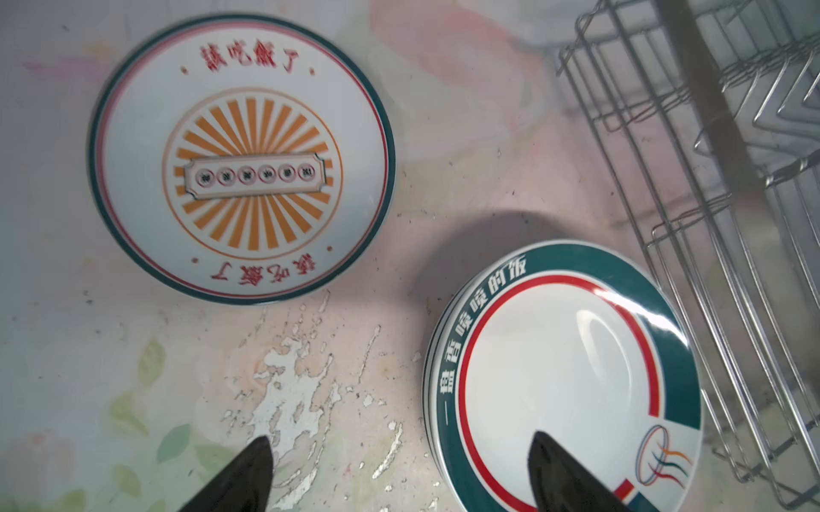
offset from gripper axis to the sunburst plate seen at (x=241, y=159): Left by 10 cm / up by 7 cm.
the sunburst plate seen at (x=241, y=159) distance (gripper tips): 19 cm.
